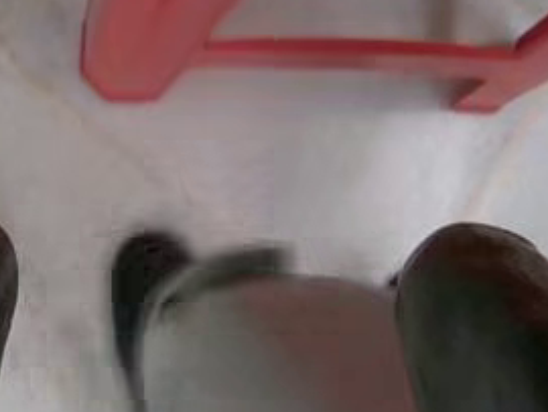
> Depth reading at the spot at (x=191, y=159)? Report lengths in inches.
24.7
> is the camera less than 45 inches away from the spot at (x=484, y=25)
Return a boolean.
true
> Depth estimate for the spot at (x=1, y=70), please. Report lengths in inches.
23.4
